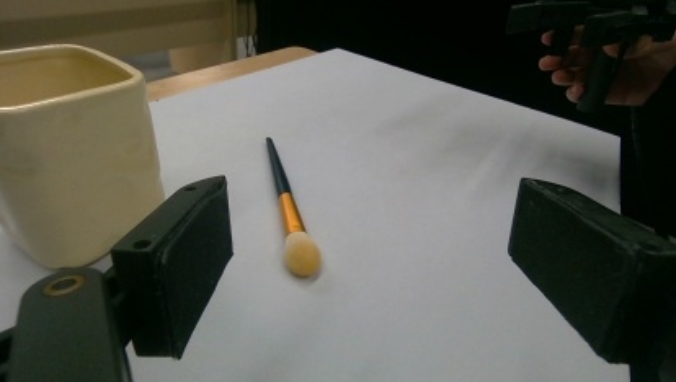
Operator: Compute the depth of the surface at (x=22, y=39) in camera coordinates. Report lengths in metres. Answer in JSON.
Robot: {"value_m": 1.205}
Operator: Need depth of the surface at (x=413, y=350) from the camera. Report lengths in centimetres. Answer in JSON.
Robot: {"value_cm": 21.2}
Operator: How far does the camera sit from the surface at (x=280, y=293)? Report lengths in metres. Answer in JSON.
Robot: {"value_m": 0.231}
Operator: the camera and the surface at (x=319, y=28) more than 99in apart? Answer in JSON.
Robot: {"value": false}
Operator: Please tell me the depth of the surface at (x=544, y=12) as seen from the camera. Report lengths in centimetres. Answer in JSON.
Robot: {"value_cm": 33.7}
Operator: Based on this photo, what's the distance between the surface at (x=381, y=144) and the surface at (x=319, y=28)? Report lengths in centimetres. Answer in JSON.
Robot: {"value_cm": 91.6}
